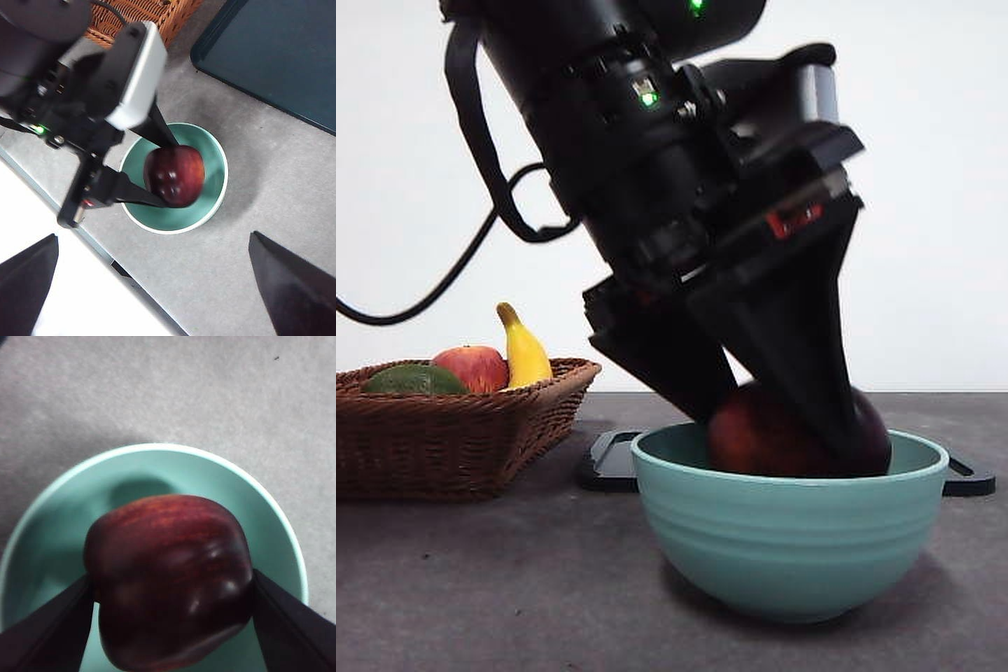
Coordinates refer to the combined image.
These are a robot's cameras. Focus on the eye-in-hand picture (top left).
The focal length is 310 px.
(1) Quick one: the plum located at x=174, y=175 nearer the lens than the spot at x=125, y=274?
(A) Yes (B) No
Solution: (A) Yes
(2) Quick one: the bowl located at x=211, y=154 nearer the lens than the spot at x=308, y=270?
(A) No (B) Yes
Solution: (A) No
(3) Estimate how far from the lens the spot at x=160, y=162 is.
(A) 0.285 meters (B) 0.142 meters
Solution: (A) 0.285 meters
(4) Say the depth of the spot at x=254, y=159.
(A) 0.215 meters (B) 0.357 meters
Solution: (B) 0.357 meters
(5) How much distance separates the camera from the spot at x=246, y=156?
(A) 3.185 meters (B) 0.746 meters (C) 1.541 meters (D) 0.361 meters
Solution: (D) 0.361 meters
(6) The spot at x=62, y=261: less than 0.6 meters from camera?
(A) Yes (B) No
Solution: (A) Yes
